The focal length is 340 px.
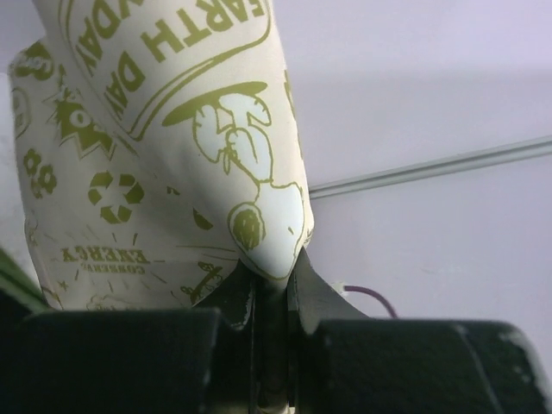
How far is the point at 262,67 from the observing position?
0.097m

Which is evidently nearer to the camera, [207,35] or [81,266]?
[207,35]

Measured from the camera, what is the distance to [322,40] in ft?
1.107

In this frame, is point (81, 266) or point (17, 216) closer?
point (81, 266)

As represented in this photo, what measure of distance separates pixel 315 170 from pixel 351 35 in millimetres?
429

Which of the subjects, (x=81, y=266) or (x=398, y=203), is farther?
(x=398, y=203)

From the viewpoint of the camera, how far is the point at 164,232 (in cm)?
12.9

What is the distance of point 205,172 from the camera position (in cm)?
9.7

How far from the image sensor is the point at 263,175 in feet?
0.320

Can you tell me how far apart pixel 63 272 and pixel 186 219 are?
70 mm

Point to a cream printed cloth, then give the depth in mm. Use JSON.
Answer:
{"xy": [164, 138], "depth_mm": 98}

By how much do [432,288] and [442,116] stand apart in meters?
0.365

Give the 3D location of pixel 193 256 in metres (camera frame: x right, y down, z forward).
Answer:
(-0.034, 0.019, 0.130)

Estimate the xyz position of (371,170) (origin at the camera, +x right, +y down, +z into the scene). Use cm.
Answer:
(20.6, -8.7, 77.0)

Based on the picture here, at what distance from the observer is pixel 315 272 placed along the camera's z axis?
10.5cm

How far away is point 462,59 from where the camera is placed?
1.241ft

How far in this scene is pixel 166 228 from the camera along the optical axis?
0.128 meters

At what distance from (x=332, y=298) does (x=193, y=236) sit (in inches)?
2.43
